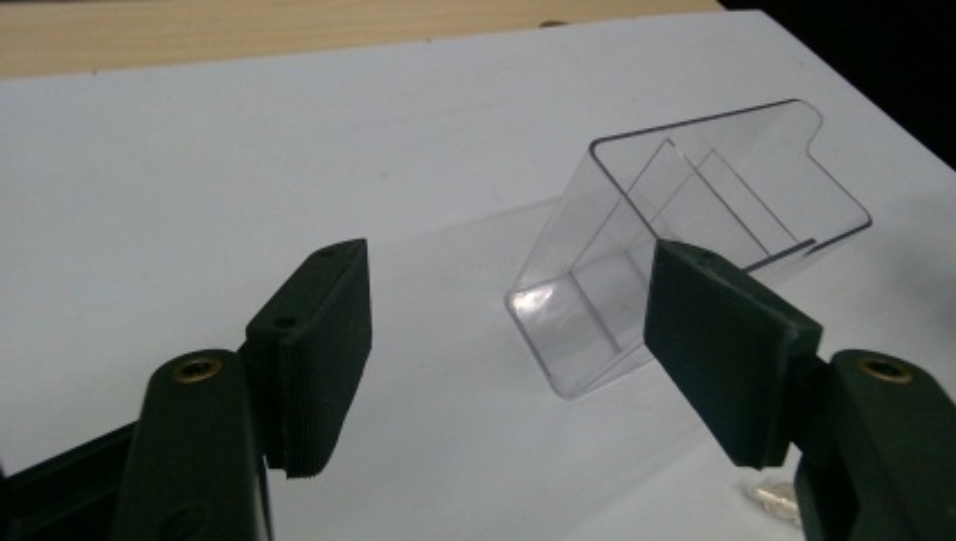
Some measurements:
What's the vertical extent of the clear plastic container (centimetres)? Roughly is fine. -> 10cm.
